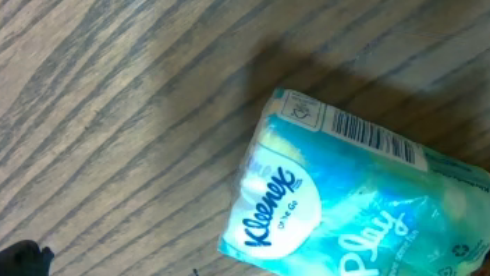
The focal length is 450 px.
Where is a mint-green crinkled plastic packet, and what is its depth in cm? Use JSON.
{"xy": [366, 216], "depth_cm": 12.7}
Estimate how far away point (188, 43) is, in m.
0.145
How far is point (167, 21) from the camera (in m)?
0.143
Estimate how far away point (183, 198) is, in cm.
17.0
